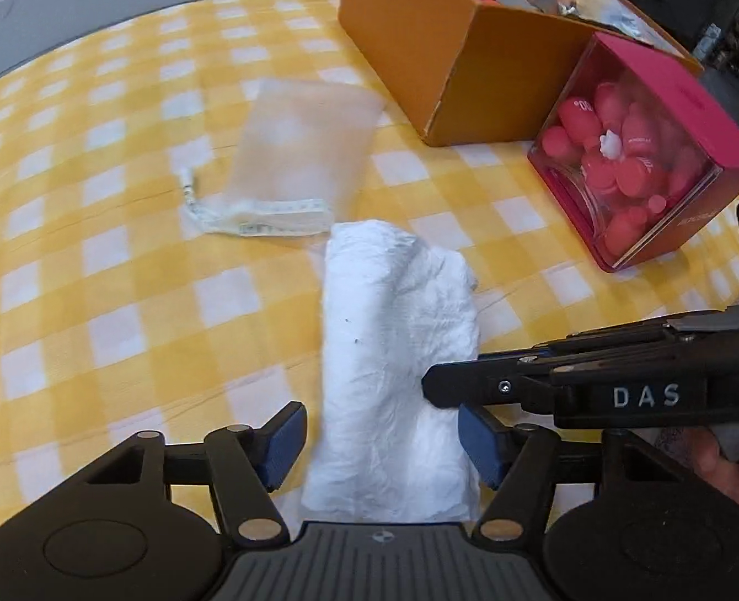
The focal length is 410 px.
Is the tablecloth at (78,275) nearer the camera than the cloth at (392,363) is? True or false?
false

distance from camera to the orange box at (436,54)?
about 219 mm

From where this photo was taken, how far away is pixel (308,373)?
about 184 mm

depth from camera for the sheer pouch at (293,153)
about 244 mm

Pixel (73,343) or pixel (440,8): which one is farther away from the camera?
pixel (440,8)

